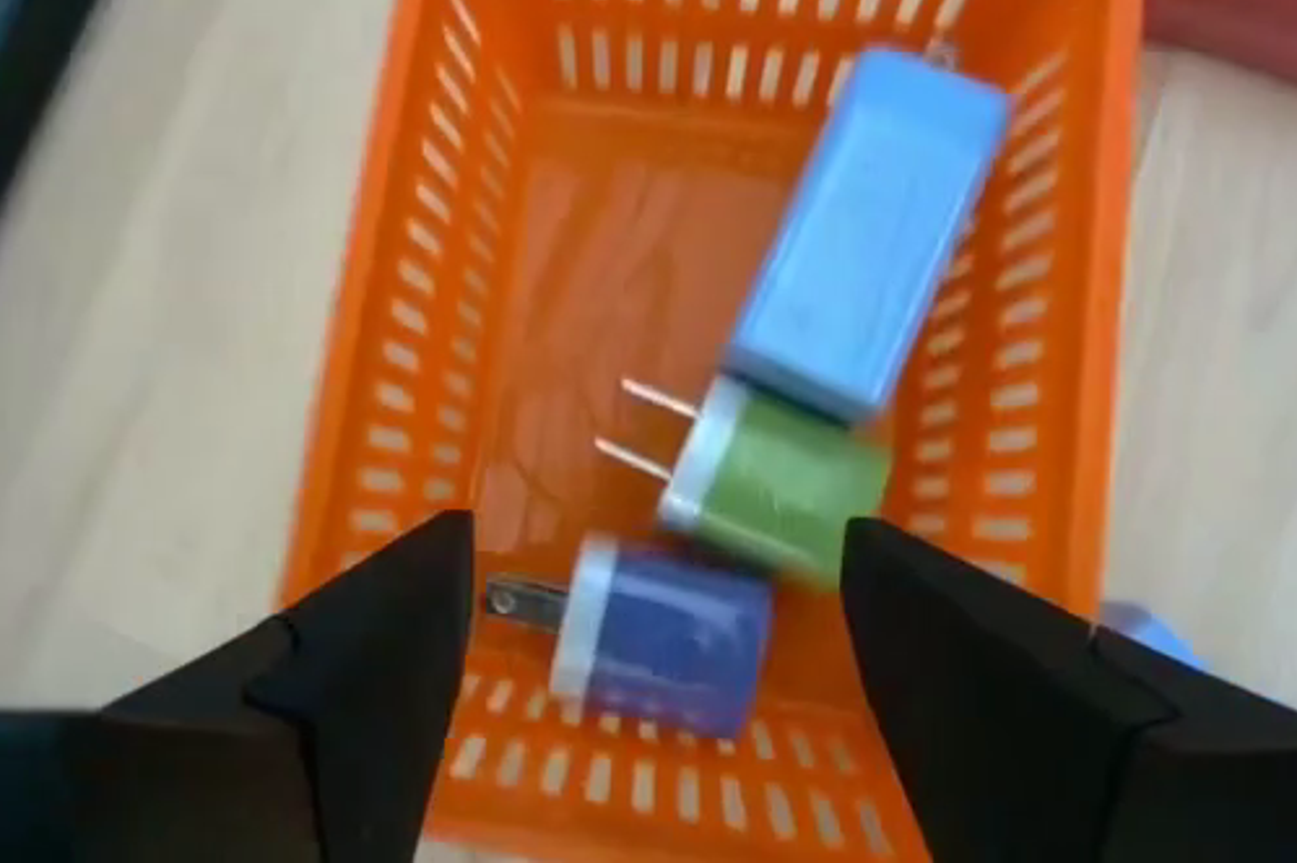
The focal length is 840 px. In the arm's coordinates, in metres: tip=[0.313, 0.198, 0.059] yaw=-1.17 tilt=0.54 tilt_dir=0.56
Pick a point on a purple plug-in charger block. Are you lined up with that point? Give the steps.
Purple plug-in charger block: at (679, 643)
Going straight down, the gripper lands at: (656, 553)
Gap right in the image ≈ 0.004 m
Gap up in the image ≈ -0.015 m
Image right, in the arm's axes = (cos(yaw), sin(yaw)) = (cos(-1.17), sin(-1.17)) = (0.390, -0.921)
Image up, in the arm's axes = (-sin(yaw), cos(yaw)) = (0.921, 0.390)
Move = gap right × image right + gap up × image up = 0.004 × (0.390, -0.921) + (-0.015) × (0.921, 0.390) = (-0.012, -0.010) m
Target = tip + move = (0.313, 0.198) + (-0.012, -0.010) = (0.301, 0.188) m
Distance to move = √((-0.012)² + (-0.010)²) = 0.016 m
Lined up (within 0.02 m)? 0.016 < 0.02, so yes
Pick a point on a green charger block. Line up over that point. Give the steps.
Green charger block: at (783, 471)
Going straight down, the gripper lands at: (656, 553)
Gap right in the image ≈ 0.021 m
Gap up in the image ≈ 0.014 m
Image right, in the arm's axes = (cos(yaw), sin(yaw)) = (cos(-1.17), sin(-1.17)) = (0.390, -0.921)
Image up, in the arm's axes = (-sin(yaw), cos(yaw)) = (0.921, 0.390)
Move = gap right × image right + gap up × image up = 0.021 × (0.390, -0.921) + 0.014 × (0.921, 0.390) = (0.021, -0.014) m
Target = tip + move = (0.313, 0.198) + (0.021, -0.014) = (0.334, 0.184) m
Distance to move = √(0.021² + (-0.014)²) = 0.025 m
Already lined up (within 0.02 m)? 0.025 ≥ 0.02, so no
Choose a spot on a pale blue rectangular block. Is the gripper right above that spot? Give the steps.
Pale blue rectangular block: at (859, 235)
Going straight down, the gripper lands at: (656, 553)
Gap right in the image ≈ 0.033 m
Gap up in the image ≈ 0.049 m
Image right, in the arm's axes = (cos(yaw), sin(yaw)) = (cos(-1.17), sin(-1.17)) = (0.390, -0.921)
Image up, in the arm's axes = (-sin(yaw), cos(yaw)) = (0.921, 0.390)
Move = gap right × image right + gap up × image up = 0.033 × (0.390, -0.921) + 0.049 × (0.921, 0.390) = (0.058, -0.011) m
Target = tip + move = (0.313, 0.198) + (0.058, -0.011) = (0.371, 0.187) m
Distance to move = √(0.058² + (-0.011)²) = 0.059 m
Lined up (within 0.02 m)? 0.059 ≥ 0.02, so no
